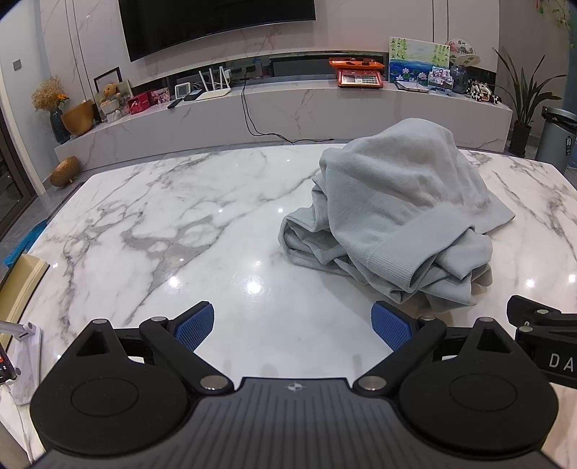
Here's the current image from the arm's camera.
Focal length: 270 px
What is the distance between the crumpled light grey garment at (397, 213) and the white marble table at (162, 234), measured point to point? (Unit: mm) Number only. 287
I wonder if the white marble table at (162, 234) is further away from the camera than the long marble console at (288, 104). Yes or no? No.
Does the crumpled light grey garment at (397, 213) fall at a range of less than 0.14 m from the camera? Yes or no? No.
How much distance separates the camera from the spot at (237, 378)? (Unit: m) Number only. 0.191
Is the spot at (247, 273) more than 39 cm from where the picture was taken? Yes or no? No.
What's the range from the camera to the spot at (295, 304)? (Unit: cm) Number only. 23.9
